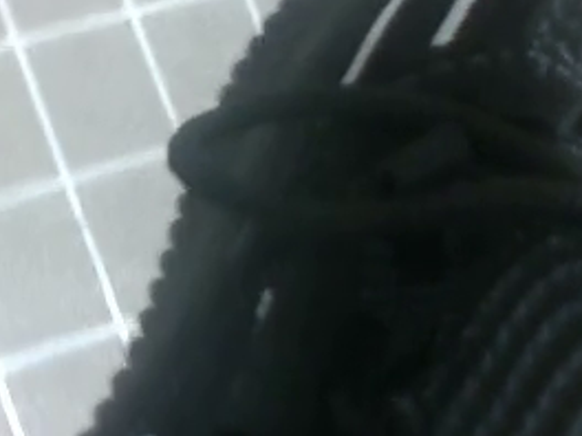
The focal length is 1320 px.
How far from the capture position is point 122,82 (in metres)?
0.423

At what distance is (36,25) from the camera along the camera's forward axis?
422mm

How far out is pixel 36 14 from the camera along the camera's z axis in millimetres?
424

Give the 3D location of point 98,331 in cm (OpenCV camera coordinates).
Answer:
(-5.8, 3.4, 39.5)

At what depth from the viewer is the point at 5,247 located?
39.6 centimetres

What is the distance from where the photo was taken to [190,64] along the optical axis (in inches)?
16.98

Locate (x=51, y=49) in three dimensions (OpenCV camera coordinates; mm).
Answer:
(-76, -54, 421)

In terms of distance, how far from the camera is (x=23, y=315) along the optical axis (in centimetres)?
39.0

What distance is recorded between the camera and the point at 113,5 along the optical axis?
1.415 feet

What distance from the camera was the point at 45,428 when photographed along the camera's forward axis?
381mm

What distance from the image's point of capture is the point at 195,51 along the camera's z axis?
433 mm
